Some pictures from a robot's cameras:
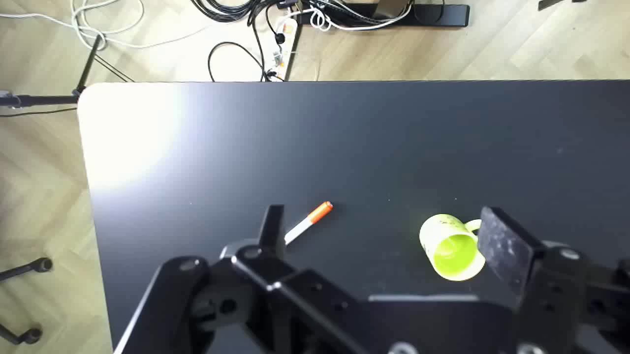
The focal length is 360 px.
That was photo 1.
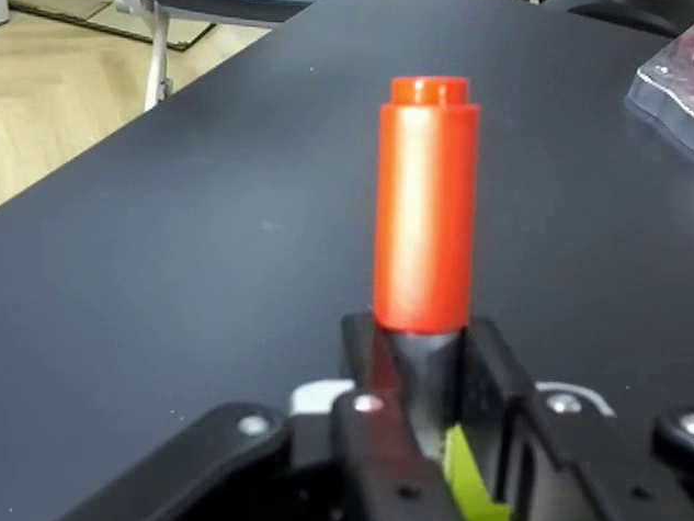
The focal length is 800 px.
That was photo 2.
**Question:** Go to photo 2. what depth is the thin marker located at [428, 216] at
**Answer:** 16 centimetres

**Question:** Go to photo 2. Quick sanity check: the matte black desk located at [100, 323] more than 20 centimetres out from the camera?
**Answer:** yes

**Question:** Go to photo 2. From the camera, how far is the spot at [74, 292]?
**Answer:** 34 centimetres

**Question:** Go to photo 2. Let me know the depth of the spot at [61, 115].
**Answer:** 192 centimetres

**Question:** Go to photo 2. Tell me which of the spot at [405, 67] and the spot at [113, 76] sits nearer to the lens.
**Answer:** the spot at [405, 67]

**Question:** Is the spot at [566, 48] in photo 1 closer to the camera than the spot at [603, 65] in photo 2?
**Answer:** no

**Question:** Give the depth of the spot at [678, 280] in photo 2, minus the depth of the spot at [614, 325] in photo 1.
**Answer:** 30 centimetres

